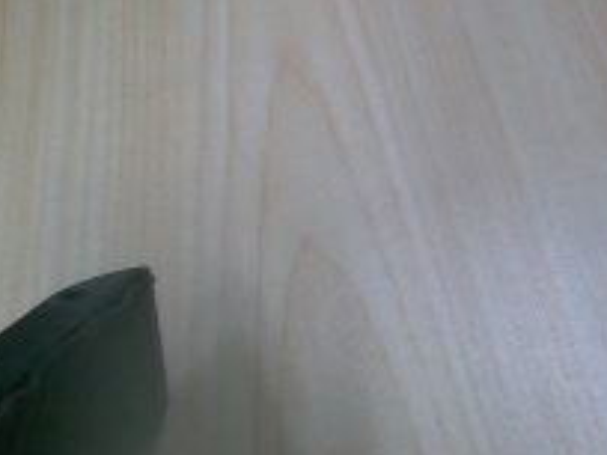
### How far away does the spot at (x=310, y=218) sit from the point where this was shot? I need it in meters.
Its depth is about 0.112 m.

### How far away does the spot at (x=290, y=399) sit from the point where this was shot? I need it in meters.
Its depth is about 0.097 m.

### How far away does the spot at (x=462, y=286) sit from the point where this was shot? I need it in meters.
Its depth is about 0.101 m.

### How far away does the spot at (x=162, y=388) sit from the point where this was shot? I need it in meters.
Its depth is about 0.095 m.

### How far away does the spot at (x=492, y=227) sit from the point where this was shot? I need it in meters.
Its depth is about 0.106 m.

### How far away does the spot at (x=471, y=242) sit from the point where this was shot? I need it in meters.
Its depth is about 0.105 m.

